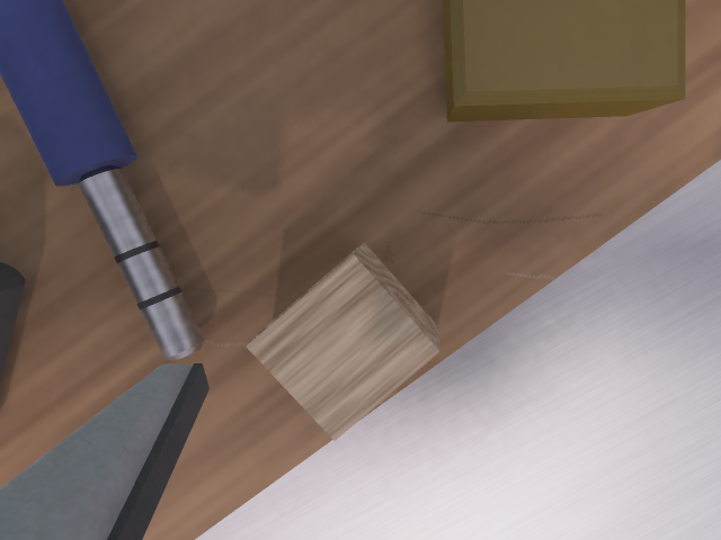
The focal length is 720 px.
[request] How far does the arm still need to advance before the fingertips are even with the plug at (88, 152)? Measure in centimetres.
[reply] 3 cm in the pointing direction.
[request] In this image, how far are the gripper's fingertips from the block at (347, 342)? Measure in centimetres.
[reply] It's 2 cm.
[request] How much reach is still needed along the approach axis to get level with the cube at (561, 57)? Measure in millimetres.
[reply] 20 mm or so.
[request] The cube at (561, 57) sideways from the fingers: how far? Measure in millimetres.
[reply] 10 mm to the right, approximately.
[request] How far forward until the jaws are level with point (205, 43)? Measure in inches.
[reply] Around 2 in to go.
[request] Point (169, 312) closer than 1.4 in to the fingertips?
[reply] no
